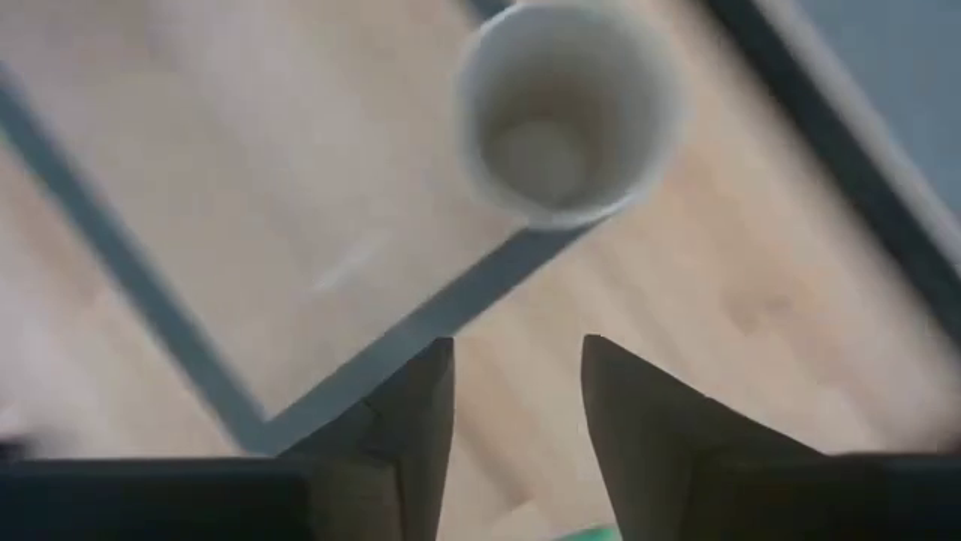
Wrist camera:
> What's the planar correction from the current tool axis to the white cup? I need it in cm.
3.9 cm to the right, then 4.2 cm up
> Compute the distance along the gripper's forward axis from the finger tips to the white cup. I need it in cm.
18.4 cm
